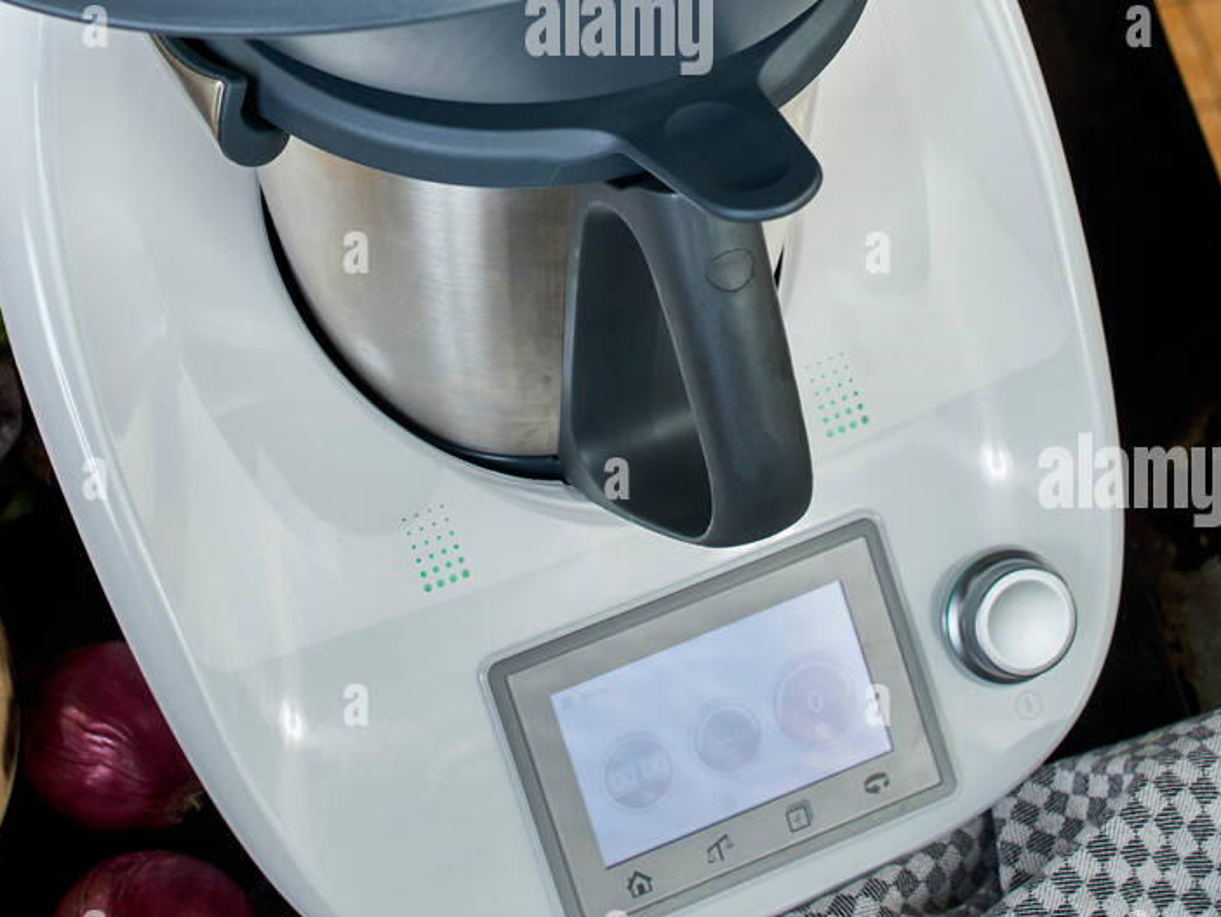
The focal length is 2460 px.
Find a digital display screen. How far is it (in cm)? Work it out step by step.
Pixel: (720, 722)
Endpoints: (578, 785), (863, 660)
Span in the image = √((863 − 578)² + (785 − 660)²) = 311 px
Actual span ≈ 9.7 cm
Depth = focal length × actual span ÷ span in the image = 2460 × 9.7 ÷ 311 = 76.7 cm
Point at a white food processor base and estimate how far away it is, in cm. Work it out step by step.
Pixel: (536, 616)
Endpoints: (63, 489), (1117, 538)
Span in the image = √((1117 − 63)² + (538 − 489)²) = 1055 px
Actual span ≈ 32.4 cm
Depth = focal length × actual span ÷ span in the image = 2460 × 32.4 ÷ 1055 = 75.5 cm
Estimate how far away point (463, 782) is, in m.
0.745
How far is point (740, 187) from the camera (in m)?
0.560
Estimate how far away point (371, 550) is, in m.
0.737
